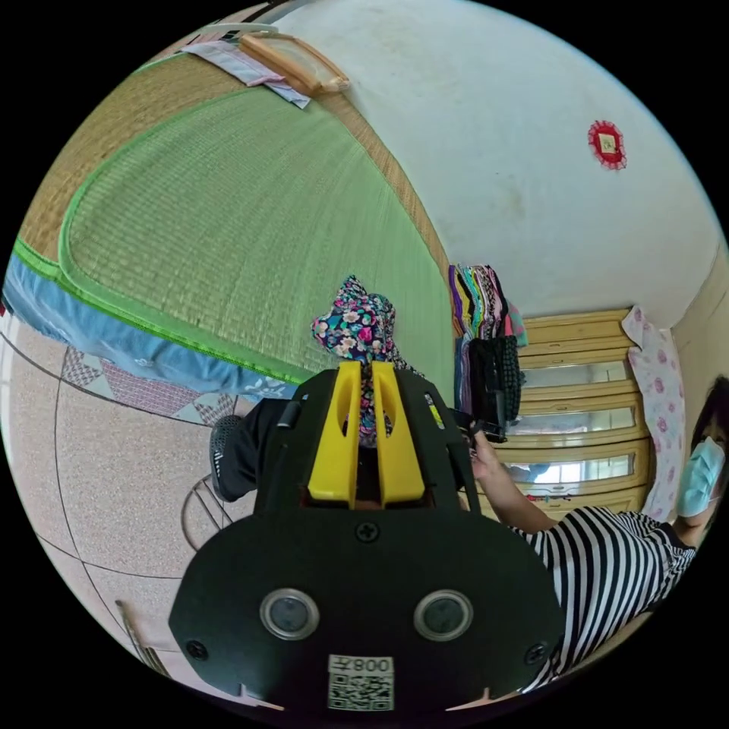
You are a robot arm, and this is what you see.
Tell me the distance from the viewpoint to the point at (542, 341). Answer: 1460 millimeters
closer to camera: the point at (224, 314) or the point at (457, 402)? Answer: the point at (224, 314)
How much further away from here is the point at (408, 205) than the point at (188, 325)? Answer: 574 millimeters
What's the camera depth reading for the point at (454, 234)? Answer: 1069 millimeters
Depth of the point at (375, 184) from the viewer? Answer: 552 millimeters
